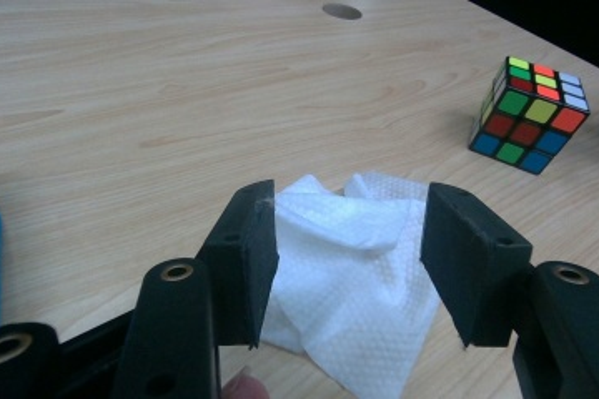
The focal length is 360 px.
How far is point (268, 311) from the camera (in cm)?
16.5
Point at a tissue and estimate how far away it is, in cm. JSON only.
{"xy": [353, 300], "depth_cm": 17.3}
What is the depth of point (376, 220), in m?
0.196
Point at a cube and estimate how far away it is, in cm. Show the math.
Pixel: (534, 112)
Opposite edges: (514, 164), (550, 68)
Size in pixels = sqrt((550 - 514)**2 + (164 - 68)**2) = 103 px
Actual size ~ 7.5 cm
Depth = focal length * actual size / size in pixels = 360 * 7.5 / 103 = 26.2 cm
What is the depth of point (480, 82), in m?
0.367
